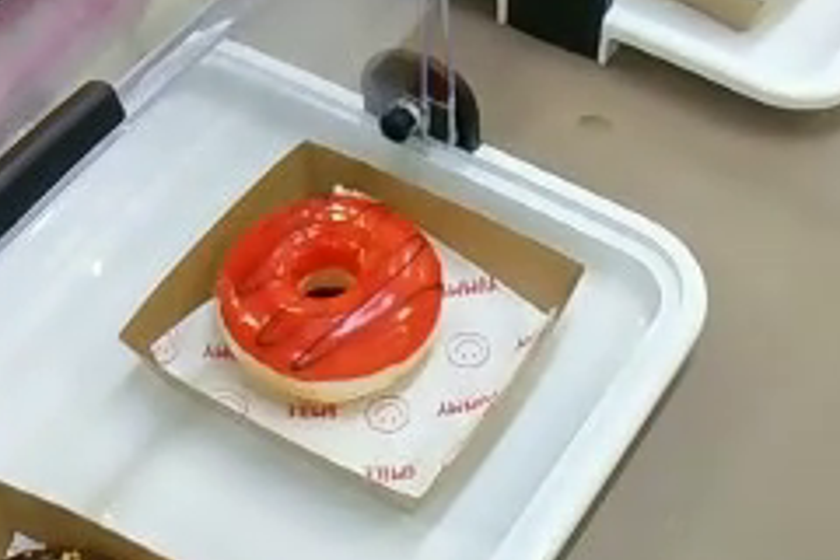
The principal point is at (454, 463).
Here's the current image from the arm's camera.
Measured from the camera, what are the coordinates of the red-glazed donut along x right, y down, z forward? Please use centimetres. -5.1, -7.1, 50.8
